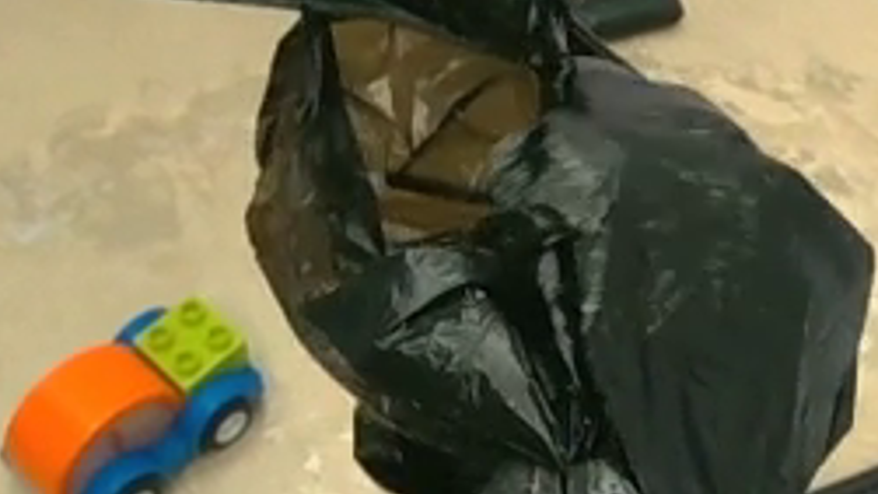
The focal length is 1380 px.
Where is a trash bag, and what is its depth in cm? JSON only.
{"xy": [543, 261], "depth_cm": 14.7}
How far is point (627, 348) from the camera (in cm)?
14.6
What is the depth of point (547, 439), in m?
0.139
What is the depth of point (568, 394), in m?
0.144
